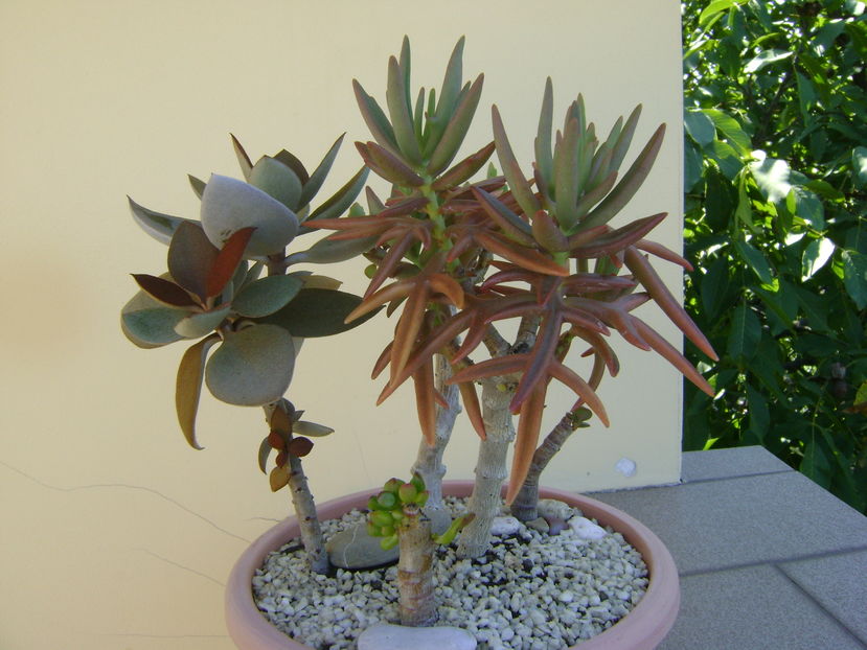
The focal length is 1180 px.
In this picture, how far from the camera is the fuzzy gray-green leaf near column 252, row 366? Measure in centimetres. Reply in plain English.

The camera is 73.3 cm from the fuzzy gray-green leaf near column 252, row 366.

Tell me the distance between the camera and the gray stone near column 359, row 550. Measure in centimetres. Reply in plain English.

The gray stone near column 359, row 550 sits about 92.6 cm away.

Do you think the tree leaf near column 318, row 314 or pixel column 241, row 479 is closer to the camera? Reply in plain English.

The tree leaf near column 318, row 314 is nearer.

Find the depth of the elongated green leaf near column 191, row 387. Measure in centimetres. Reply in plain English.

It's 75.5 cm away.

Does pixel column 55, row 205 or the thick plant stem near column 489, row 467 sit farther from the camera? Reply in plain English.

I think pixel column 55, row 205.

